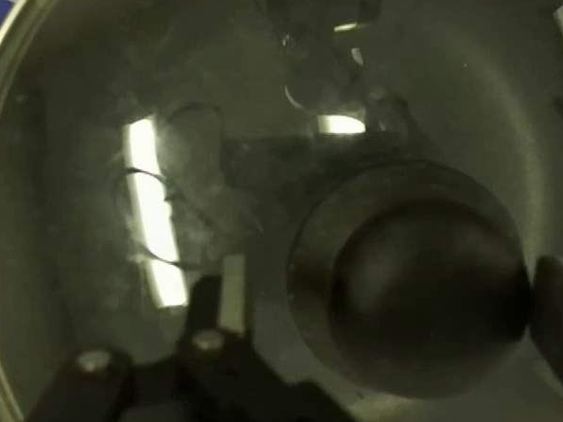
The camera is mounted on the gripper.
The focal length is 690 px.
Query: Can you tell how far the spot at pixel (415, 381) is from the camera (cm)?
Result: About 16cm
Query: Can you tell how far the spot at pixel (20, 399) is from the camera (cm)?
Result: About 21cm
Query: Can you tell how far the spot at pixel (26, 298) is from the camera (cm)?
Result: About 22cm
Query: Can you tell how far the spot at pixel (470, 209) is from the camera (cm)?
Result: About 16cm
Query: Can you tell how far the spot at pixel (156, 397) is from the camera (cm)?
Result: About 11cm
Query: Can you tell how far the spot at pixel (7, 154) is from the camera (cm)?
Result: About 20cm
